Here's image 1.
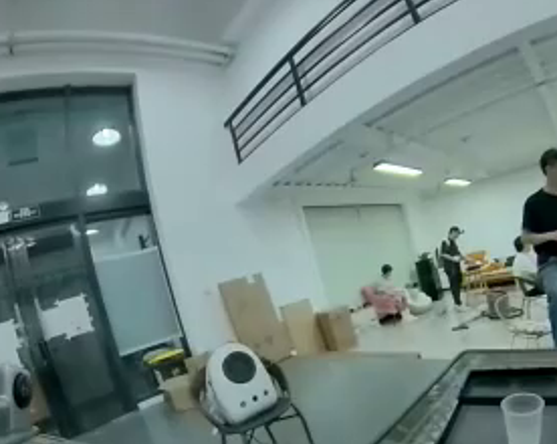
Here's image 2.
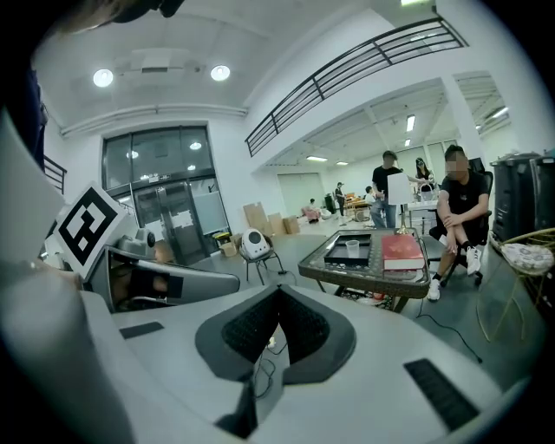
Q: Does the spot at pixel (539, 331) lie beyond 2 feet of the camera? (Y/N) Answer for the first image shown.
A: Y
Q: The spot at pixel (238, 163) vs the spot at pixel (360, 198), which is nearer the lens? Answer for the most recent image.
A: The spot at pixel (238, 163)
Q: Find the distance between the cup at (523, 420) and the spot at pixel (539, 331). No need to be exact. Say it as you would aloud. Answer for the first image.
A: Seven feet
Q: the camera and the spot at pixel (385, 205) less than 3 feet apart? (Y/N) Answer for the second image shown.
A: N
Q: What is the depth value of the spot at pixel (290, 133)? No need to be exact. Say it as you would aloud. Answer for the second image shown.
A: Nine feet
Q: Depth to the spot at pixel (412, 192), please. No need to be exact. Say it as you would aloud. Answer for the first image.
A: Twenty-one feet
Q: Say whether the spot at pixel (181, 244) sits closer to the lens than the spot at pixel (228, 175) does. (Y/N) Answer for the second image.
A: Y
